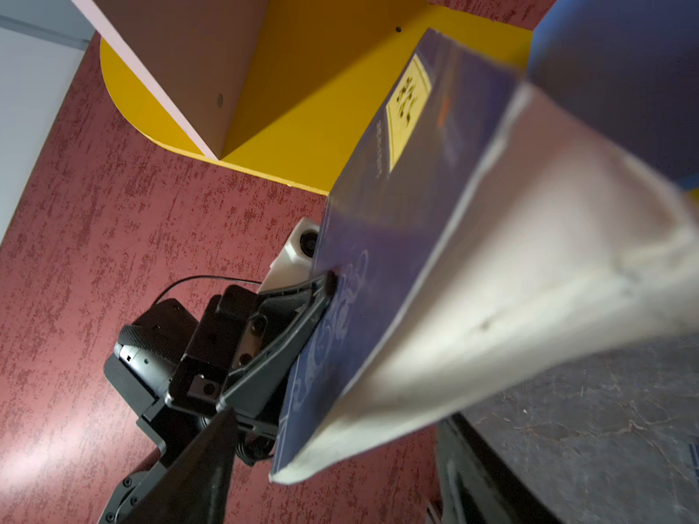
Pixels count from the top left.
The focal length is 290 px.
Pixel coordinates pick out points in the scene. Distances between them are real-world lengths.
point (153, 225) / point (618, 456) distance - 745 millimeters
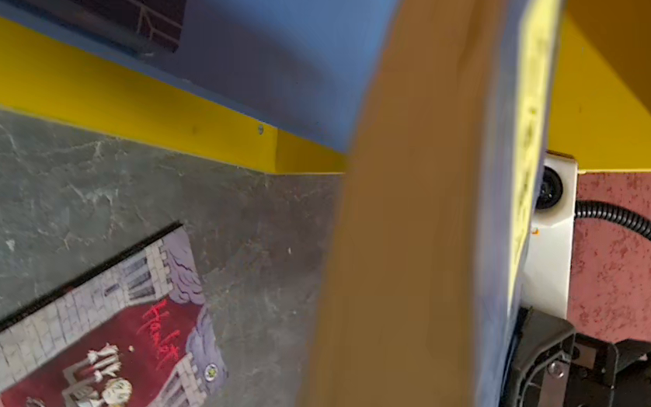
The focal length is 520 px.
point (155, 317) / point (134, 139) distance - 121 millimeters
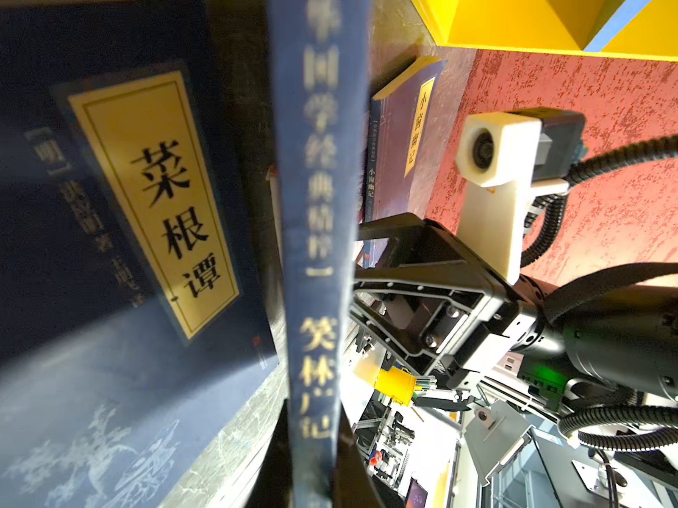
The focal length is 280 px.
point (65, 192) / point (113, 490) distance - 118 millimeters
